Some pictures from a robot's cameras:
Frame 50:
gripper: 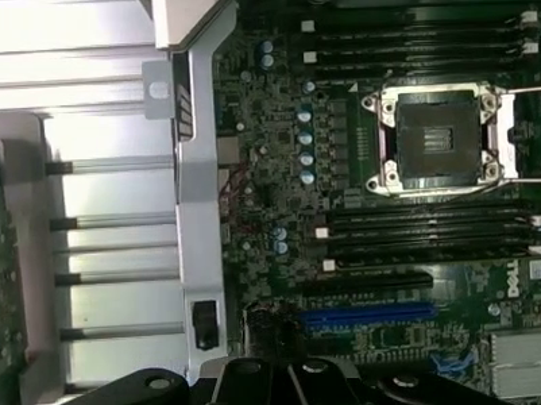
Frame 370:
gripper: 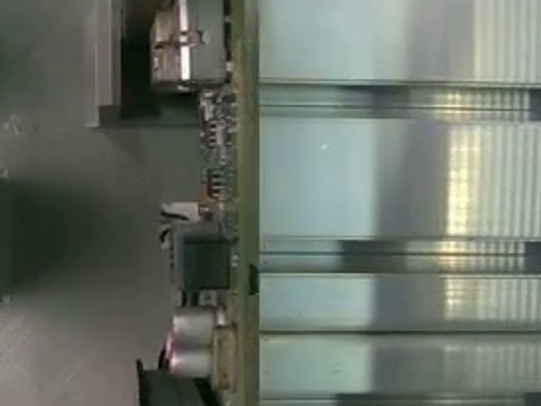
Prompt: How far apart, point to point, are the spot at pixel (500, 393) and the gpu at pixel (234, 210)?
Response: 12.3 cm

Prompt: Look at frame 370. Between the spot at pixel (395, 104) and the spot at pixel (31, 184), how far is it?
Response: 9.4 cm

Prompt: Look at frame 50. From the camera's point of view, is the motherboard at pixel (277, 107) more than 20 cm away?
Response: Yes

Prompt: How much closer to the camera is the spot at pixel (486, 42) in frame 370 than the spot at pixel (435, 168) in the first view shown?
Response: 15.3 cm

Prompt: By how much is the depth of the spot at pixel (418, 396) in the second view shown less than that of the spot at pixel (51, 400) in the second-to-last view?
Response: 16.4 cm

